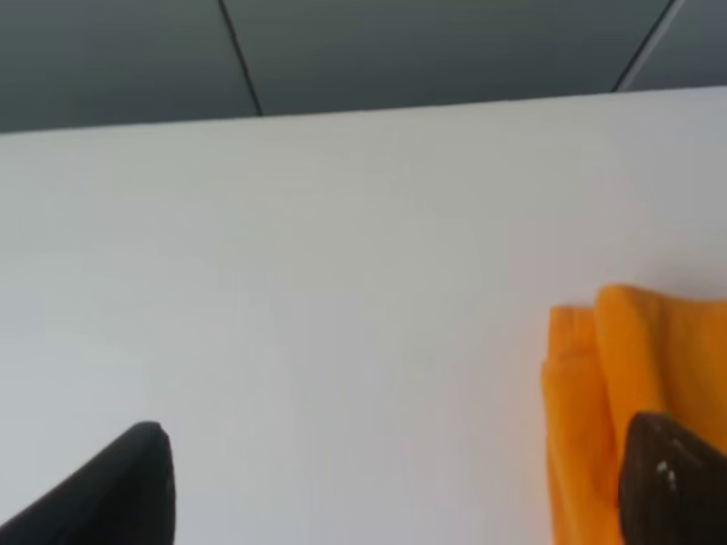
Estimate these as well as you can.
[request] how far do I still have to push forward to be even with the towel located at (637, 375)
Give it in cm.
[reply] 23.0 cm.
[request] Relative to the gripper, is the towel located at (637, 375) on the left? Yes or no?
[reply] No.
